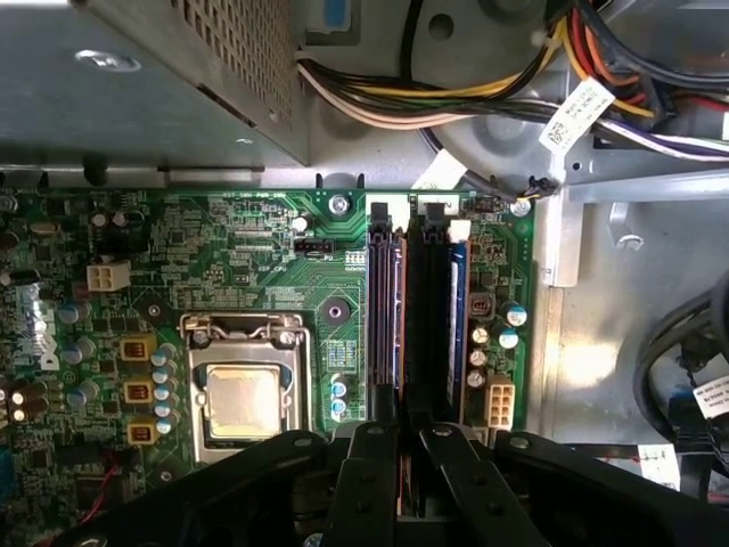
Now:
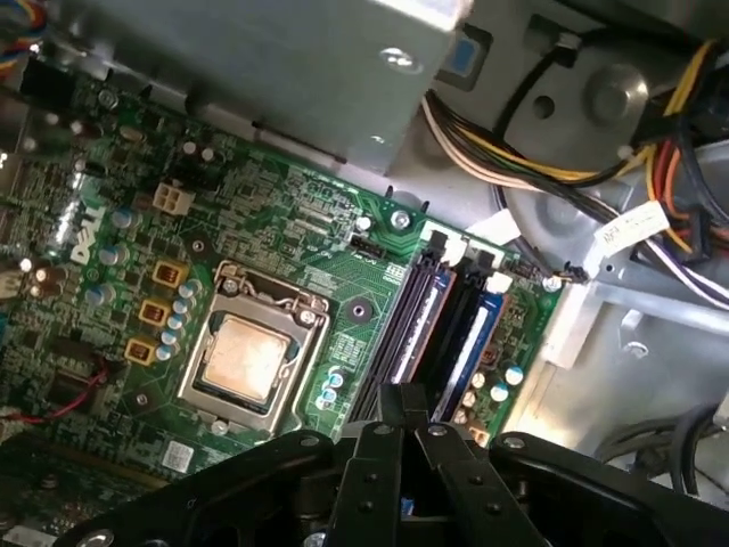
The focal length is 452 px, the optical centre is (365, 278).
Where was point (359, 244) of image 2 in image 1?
[305, 246]
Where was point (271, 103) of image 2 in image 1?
[137, 146]
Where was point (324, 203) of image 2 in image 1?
[256, 219]
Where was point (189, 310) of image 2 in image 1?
[172, 375]
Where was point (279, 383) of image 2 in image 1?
[286, 412]
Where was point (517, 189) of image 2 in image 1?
[448, 124]
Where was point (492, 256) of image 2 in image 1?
[442, 205]
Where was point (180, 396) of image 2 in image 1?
[198, 459]
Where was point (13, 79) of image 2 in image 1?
out of view
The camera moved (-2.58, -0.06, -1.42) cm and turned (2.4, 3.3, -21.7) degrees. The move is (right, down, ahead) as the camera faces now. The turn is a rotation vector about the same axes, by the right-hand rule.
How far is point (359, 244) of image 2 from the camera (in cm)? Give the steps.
In image 1: (305, 246)
Lens distortion: small
Without the rotation = (305, 246) rotated by (-2.4, -3.3, 21.7) degrees = (292, 239)
Parallax in x = 292 − 359 = -67 px
Pixels from centre = 292 − 365 = -73 px
Depth = (focal length × move right − pixels from centre × move ahead) ÷ parallax = (452 × (-2.58) − (-73) × (-1.42)) ÷ (-67) = (-1166.16 − 103.66) ÷ (-67) = -1269.82 ÷ (-67) = 19.0 cm
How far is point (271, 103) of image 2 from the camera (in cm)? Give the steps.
In image 1: (137, 146)
Lens distortion: small
Without the rotation = (137, 146) rotated by (-2.4, -3.3, 21.7) degrees = (171, 82)
Parallax in x = 171 − 271 = -100 px
Pixels from centre = 171 − 365 = -194 px
Depth = (focal length × move right − pixels from centre × move ahead) ÷ parallax = (452 × (-2.58) − (-194) × (-1.42)) ÷ (-100) = (-1166.16 − 275.48) ÷ (-100) = -1441.64 ÷ (-100) = 14.4 cm
